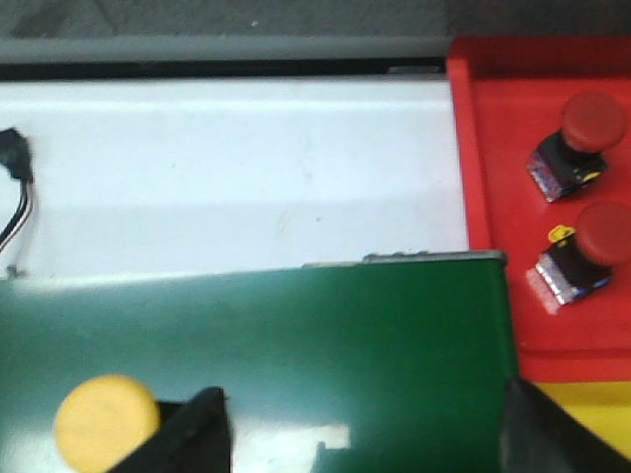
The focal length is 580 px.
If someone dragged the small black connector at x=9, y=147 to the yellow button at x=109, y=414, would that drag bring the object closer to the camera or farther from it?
Closer

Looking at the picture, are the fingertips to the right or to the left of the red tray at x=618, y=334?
Left

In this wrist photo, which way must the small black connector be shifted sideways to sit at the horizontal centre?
Right

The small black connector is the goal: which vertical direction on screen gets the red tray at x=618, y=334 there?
Up

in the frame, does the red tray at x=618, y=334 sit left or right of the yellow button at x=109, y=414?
Right

